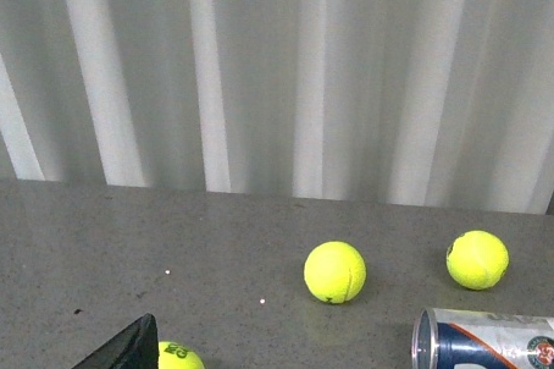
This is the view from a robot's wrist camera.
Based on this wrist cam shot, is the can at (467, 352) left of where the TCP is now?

no

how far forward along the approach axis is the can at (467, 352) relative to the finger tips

21.0 cm

